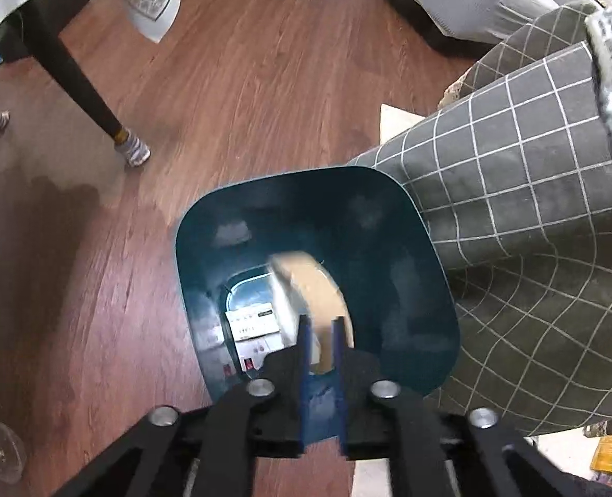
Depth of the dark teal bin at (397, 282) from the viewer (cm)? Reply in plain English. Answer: Along the camera's viewing axis, the dark teal bin at (397, 282) is 35.7 centimeters out.
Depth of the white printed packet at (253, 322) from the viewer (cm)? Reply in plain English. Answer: Along the camera's viewing axis, the white printed packet at (253, 322) is 49.2 centimeters out.
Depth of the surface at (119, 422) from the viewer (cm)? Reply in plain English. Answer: Along the camera's viewing axis, the surface at (119, 422) is 41.2 centimeters out.
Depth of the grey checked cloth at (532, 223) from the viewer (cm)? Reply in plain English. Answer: Along the camera's viewing axis, the grey checked cloth at (532, 223) is 19.7 centimeters out.
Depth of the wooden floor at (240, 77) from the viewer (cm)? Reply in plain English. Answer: Along the camera's viewing axis, the wooden floor at (240, 77) is 67.5 centimeters out.
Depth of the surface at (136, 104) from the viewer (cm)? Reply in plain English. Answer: Along the camera's viewing axis, the surface at (136, 104) is 60.7 centimeters out.
